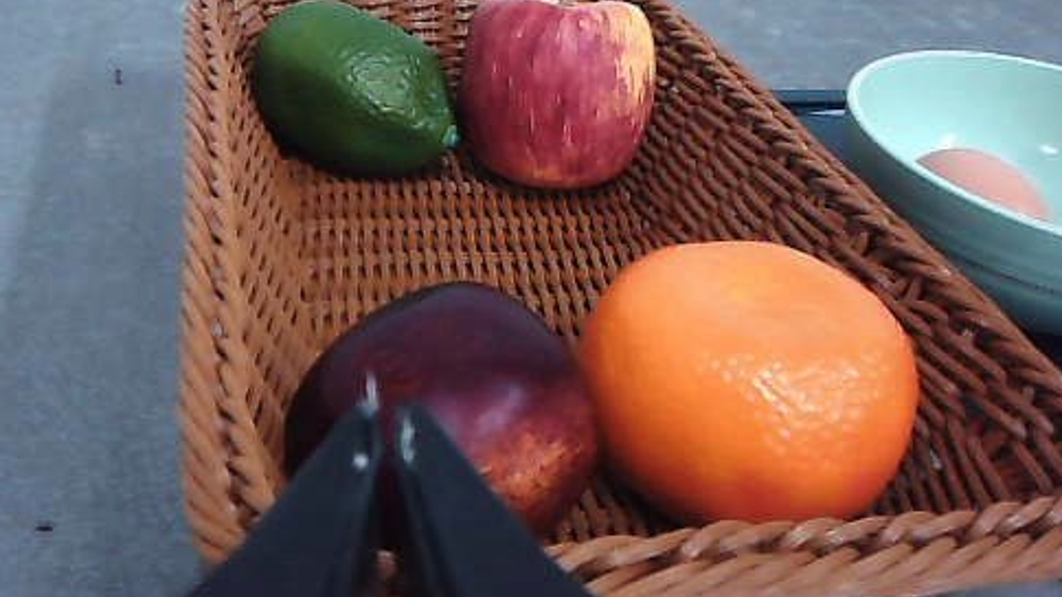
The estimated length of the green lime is eighty-two millimetres.
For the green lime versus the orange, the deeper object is the green lime.
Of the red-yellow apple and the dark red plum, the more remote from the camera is the red-yellow apple.
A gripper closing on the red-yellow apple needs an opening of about sixty-seven millimetres.
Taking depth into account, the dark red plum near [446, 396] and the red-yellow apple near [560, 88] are one hundred sixty-two millimetres apart.
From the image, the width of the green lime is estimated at fifty-seven millimetres.
